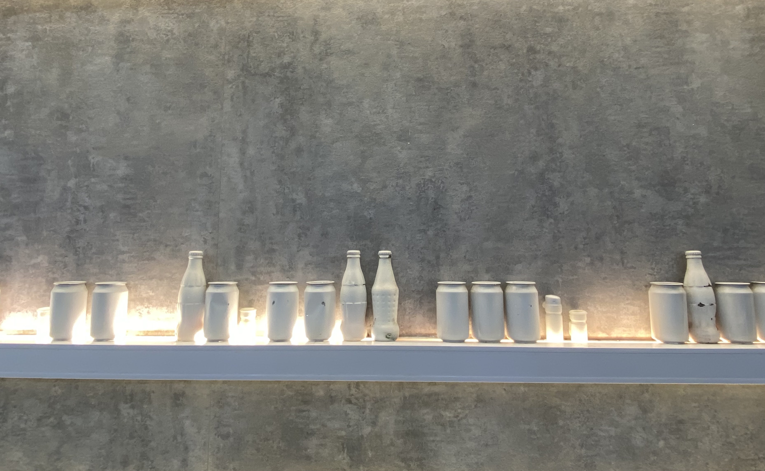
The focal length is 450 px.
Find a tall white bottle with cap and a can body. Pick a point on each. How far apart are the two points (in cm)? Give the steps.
Tall white bottle with cap: at (353, 299), depth: about 90.9 cm
Can body: at (668, 312), depth: about 88.7 cm
Difference in the image plane: about 62.9 cm
Depth difference = 90.9 - 88.7 = 2.2 cm
Total distance = sqrt(difference in the image plane^2 + depth difference^2) = sqrt(62.9^2 + 2.2^2) = 62.9 cm
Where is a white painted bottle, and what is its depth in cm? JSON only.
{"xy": [385, 300], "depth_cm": 91.4}
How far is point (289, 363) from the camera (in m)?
0.85
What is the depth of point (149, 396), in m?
0.98
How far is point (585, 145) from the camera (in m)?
1.01
